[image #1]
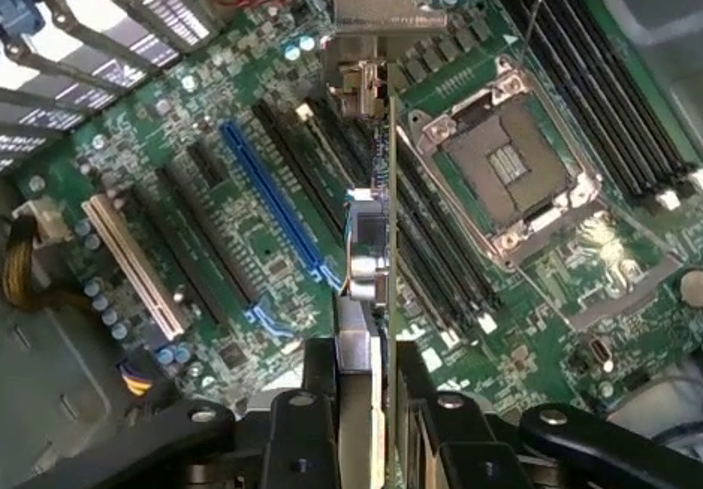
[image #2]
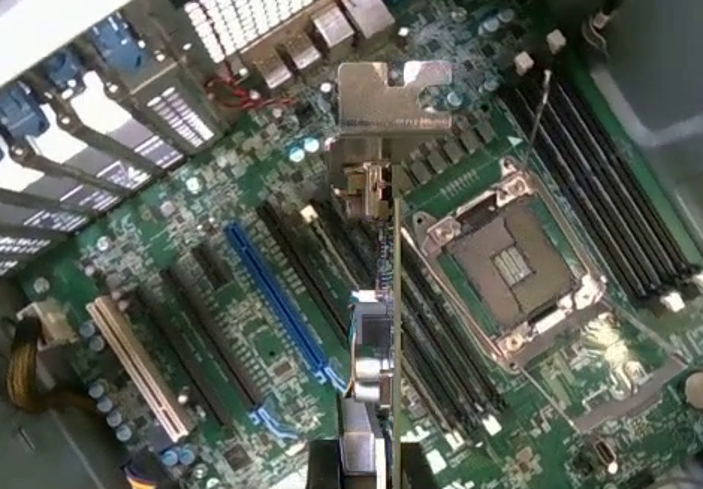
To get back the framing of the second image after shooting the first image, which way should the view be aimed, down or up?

up

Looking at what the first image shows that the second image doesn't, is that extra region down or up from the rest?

down

